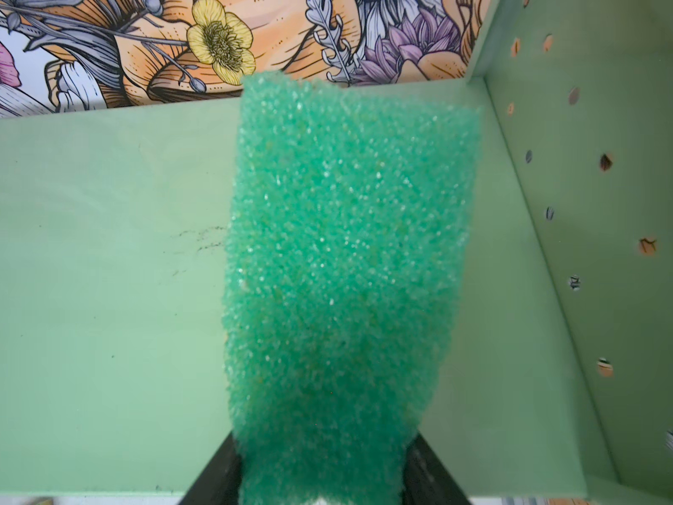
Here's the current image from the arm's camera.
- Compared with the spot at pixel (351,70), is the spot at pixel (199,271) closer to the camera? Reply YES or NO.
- YES
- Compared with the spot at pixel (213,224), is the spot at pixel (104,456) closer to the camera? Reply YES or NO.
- YES
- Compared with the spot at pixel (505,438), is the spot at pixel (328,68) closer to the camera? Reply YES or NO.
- NO
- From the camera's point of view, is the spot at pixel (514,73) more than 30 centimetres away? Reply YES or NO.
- NO
